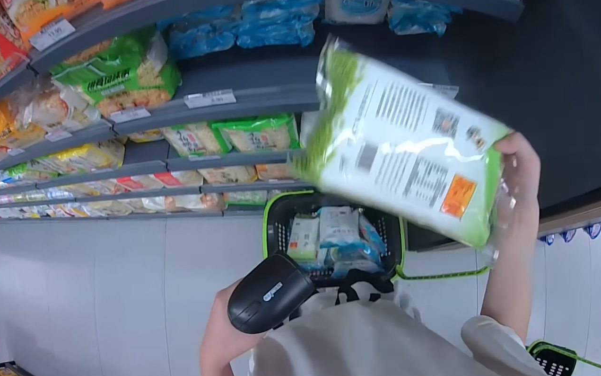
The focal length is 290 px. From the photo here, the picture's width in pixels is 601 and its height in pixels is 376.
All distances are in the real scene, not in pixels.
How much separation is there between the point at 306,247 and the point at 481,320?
3.062 ft

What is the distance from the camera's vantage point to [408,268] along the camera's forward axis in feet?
4.84

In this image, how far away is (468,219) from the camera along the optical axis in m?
0.25

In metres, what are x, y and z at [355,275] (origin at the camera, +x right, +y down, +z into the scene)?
(0.200, 0.317, 1.010)

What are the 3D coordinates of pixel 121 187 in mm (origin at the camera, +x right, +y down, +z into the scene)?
(-817, -20, 1138)

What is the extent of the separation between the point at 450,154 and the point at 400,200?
0.06 meters

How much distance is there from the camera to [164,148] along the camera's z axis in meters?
0.90

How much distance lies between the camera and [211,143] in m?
0.80

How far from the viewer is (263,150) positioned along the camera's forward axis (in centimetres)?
82.7

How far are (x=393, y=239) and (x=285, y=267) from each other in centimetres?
88.3

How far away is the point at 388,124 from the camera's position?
244 mm

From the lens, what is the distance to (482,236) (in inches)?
10.03

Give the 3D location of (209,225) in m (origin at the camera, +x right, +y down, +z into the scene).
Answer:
(-0.513, 0.203, 1.560)

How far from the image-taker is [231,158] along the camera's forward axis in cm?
89.1

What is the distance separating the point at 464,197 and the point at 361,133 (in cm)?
11.5

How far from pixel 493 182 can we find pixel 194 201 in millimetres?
1233

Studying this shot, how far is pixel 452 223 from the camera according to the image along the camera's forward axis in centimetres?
25.4
